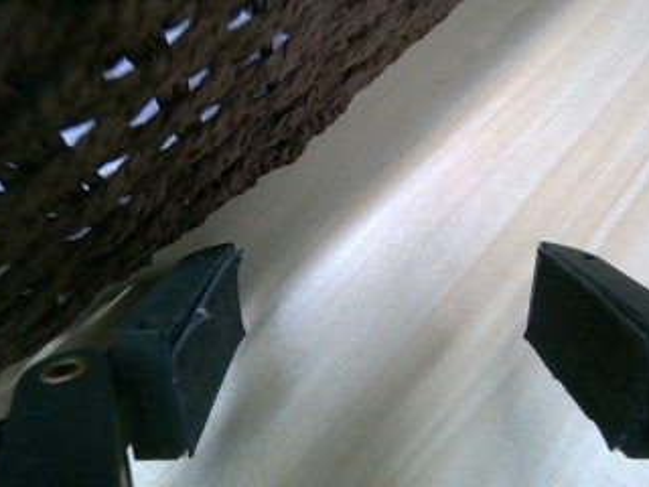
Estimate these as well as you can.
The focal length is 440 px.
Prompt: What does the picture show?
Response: A close-up from a gripper camera shows a dark brown woven object on a pale wood-grain surface, with black gripper fingers at the edges.

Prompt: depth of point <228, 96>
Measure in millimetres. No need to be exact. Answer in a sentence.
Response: It's 94mm away.

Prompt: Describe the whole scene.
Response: A dark brown woven item with small gaps in its weave fills the upper left. Below it is a light surface with a wood-grain pattern. Black gripper fingers reach in from the lower left and the right.

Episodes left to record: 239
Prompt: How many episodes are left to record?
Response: 239 episodes

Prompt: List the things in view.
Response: A brown woven object, a pale wood-grain surface and black gripper fingers.

